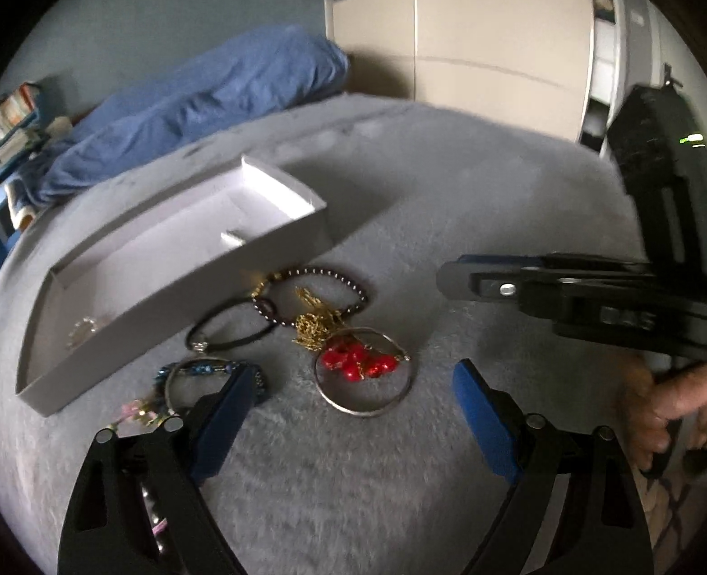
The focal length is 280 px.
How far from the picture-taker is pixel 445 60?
3.129ft

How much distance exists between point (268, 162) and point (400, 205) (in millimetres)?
239

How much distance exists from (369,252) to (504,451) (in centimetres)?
16.0

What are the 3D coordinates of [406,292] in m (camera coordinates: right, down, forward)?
(0.033, 0.003, 0.170)

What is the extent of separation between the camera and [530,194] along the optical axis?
0.867 feet

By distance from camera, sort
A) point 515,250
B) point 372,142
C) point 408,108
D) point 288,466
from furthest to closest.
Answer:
point 408,108 > point 372,142 > point 515,250 > point 288,466

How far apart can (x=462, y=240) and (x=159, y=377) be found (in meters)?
0.232

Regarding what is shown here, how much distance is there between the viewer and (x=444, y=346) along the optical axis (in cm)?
14.0

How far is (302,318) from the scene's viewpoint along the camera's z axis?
6.09 inches

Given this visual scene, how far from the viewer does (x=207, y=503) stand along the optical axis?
0.273ft

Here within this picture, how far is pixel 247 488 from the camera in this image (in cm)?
9.1

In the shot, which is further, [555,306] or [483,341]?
[483,341]

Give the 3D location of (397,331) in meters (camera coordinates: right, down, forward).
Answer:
(0.024, 0.024, 0.149)

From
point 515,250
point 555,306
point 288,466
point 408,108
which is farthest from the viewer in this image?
point 408,108

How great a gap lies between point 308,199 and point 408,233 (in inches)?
3.27

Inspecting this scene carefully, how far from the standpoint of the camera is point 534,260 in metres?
0.124

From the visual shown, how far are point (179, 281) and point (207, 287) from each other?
0.019m

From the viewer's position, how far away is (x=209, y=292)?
0.156 m

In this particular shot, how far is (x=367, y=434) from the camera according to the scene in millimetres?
110

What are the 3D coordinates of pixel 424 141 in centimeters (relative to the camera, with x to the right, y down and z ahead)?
(11.4, -23.7, 39.6)

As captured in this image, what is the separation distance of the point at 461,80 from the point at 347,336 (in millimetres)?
1390

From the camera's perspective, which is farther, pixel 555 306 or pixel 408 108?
pixel 408 108

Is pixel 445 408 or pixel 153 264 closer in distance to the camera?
pixel 445 408
